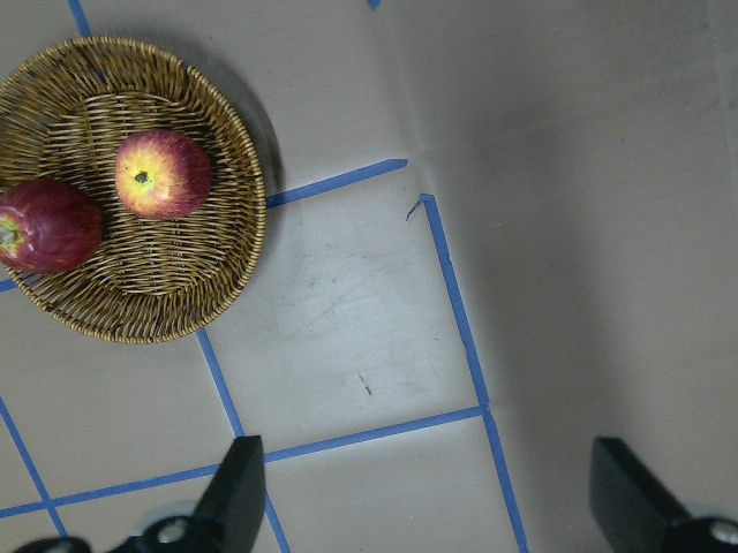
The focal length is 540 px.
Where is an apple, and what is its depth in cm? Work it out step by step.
Position in the image: (163, 167)
Opposite edges: (163, 129), (163, 218)
Size in pixels = 218 - 129 = 89 px
True size ≈ 6.7 cm
Depth = focal length × true size / size in pixels = 540 × 6.7 / 89 = 40.7 cm
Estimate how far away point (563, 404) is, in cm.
48.6
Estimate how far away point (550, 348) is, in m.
0.474
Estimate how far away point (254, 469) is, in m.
0.131
